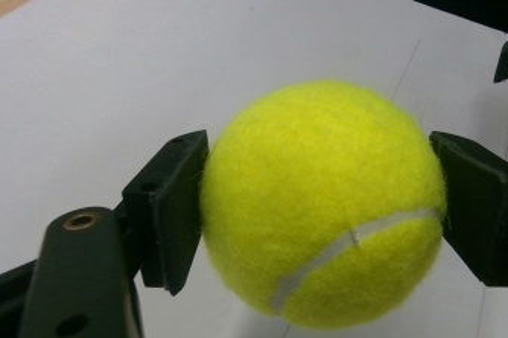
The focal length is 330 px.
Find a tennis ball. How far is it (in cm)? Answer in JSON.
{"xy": [321, 191], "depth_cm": 5.7}
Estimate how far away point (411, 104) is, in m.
0.261
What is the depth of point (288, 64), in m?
0.268
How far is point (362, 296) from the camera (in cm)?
6.4
